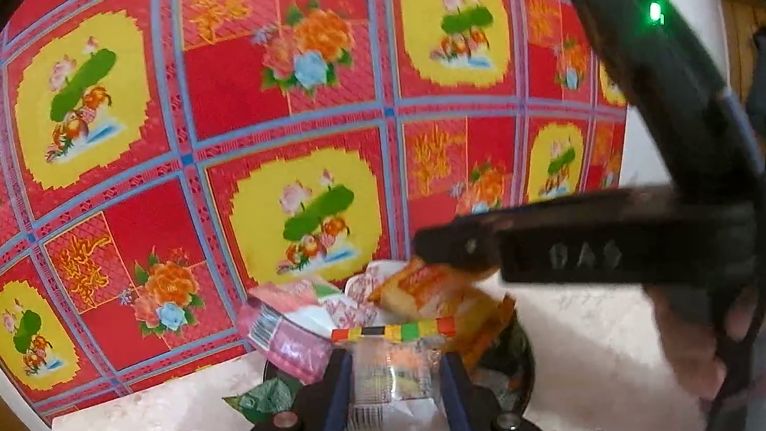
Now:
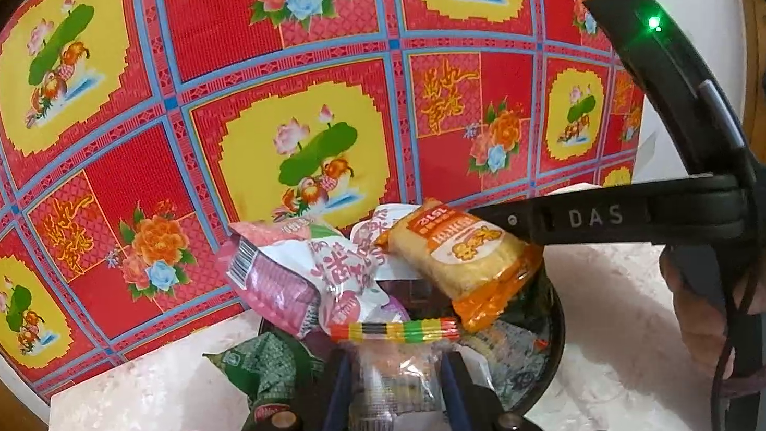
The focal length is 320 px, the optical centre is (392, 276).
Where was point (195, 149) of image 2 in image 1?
[208, 203]
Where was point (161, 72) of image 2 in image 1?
[179, 129]
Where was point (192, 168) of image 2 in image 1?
[204, 220]
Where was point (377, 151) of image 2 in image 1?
[371, 211]
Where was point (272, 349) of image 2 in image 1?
[282, 394]
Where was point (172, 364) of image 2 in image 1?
[180, 399]
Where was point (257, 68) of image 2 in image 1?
[267, 132]
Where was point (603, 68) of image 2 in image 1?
[583, 120]
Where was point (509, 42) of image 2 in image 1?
[494, 104]
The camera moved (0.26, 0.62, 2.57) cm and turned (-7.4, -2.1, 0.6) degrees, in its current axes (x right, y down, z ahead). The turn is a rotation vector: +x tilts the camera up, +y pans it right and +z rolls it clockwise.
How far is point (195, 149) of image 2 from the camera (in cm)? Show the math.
Match in image 1: (208, 203)
Lens distortion: too large to triangulate
Depth by eye ≈ 15.7 cm
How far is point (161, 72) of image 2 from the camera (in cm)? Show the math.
Match in image 1: (179, 129)
Lens distortion: too large to triangulate
Depth by eye ≈ 11.8 cm
